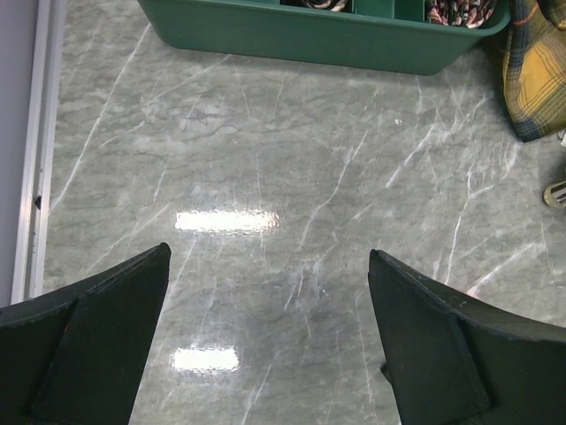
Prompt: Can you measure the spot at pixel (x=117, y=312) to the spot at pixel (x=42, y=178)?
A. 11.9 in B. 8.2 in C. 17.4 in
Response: A

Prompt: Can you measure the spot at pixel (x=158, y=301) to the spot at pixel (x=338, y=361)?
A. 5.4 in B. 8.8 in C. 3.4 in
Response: B

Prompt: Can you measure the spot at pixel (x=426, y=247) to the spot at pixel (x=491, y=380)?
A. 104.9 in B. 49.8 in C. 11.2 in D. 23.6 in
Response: C

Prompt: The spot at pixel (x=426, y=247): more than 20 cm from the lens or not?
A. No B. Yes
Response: B

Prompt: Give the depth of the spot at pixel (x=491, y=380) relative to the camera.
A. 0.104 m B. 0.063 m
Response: B

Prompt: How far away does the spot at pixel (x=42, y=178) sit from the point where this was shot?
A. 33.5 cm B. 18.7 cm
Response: A

